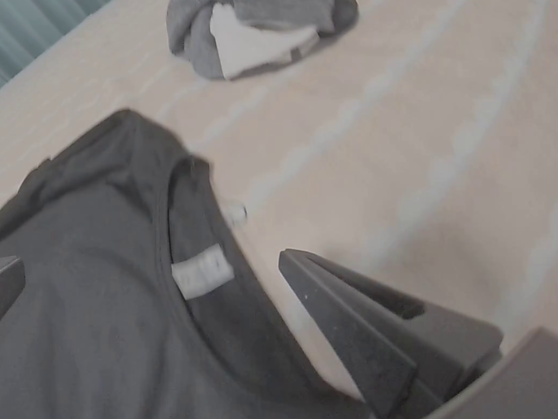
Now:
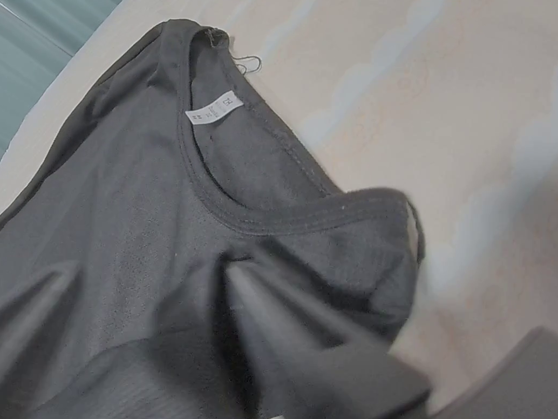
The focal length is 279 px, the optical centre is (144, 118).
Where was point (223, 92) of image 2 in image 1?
[208, 243]
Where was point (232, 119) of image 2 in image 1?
[221, 288]
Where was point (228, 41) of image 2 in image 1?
[209, 170]
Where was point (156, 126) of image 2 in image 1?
[126, 253]
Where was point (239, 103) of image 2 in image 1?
[229, 270]
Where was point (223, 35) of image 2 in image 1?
[205, 163]
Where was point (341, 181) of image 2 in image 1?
[321, 368]
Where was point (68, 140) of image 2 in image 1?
[10, 219]
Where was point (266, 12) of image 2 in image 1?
[251, 146]
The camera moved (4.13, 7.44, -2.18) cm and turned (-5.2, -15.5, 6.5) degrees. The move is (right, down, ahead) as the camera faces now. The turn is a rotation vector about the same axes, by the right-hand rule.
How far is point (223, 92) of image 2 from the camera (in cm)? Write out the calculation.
Same point in image 1: (208, 243)
Lens distortion: too large to triangulate
Depth by eye: about 17.2 cm
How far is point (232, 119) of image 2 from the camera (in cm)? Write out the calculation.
Same point in image 1: (221, 288)
Lens distortion: too large to triangulate
Depth by eye: about 15.0 cm
